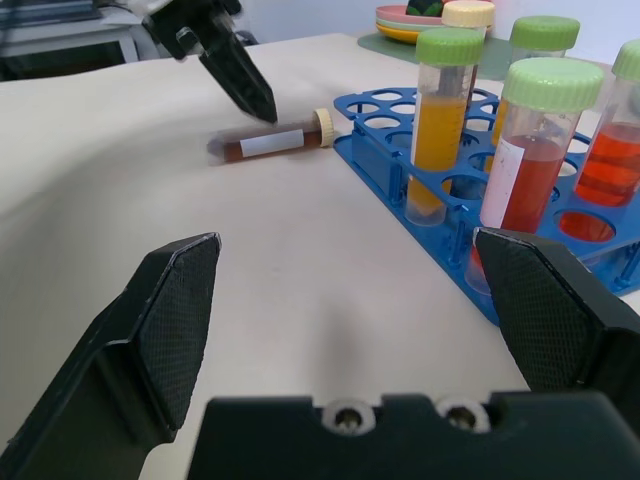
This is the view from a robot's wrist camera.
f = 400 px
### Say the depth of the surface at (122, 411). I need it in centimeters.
6.2 cm.

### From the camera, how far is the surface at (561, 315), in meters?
0.068 m.

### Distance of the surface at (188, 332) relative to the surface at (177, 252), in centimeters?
1.6 cm.

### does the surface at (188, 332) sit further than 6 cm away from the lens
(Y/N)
Y.

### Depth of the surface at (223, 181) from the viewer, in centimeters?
31.9 cm.

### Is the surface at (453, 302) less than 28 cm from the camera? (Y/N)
Y.

